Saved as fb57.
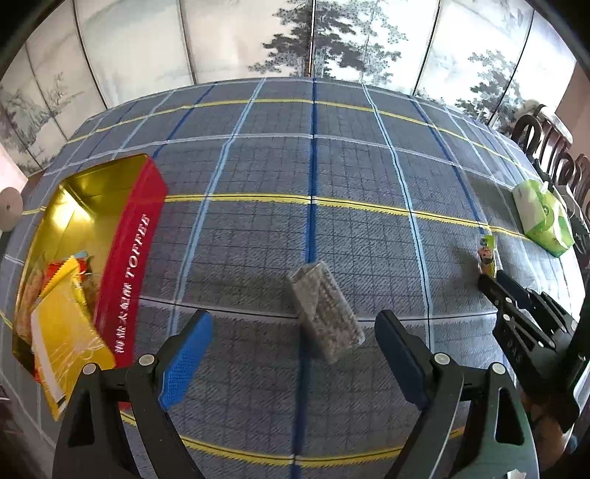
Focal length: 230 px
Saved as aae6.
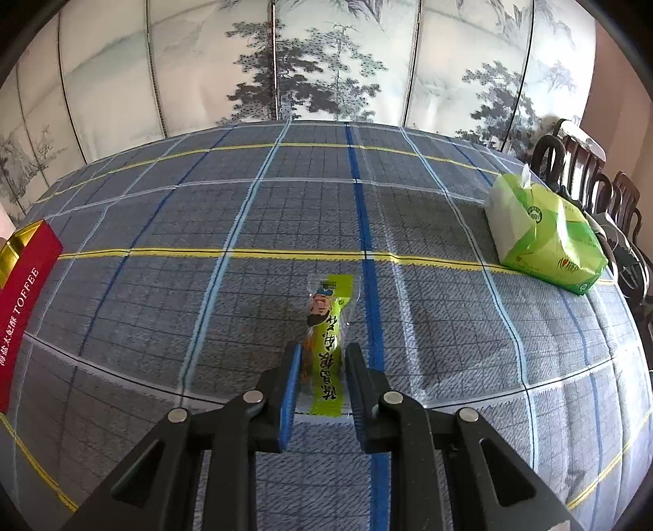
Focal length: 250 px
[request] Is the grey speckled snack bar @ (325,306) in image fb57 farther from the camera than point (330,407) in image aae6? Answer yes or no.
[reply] yes
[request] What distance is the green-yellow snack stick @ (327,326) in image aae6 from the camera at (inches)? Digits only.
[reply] 4.8
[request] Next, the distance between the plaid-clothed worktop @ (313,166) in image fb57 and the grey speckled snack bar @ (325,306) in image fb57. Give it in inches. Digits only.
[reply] 6.3
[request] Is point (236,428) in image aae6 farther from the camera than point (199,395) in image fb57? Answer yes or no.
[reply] no
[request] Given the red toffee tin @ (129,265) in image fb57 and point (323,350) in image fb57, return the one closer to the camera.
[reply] point (323,350) in image fb57
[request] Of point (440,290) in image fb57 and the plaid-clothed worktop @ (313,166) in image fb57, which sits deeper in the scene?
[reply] plaid-clothed worktop @ (313,166) in image fb57
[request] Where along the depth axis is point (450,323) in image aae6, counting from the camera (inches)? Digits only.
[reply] 5.6
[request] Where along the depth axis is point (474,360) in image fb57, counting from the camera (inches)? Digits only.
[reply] 5.4
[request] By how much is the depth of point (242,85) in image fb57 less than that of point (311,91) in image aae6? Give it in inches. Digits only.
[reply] 13.1
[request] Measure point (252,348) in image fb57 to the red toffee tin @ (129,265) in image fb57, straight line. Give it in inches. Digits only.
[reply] 4.6
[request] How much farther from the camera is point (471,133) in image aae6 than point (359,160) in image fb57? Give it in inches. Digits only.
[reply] 21.4
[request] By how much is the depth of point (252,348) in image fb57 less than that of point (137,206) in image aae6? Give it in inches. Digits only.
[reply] 3.0
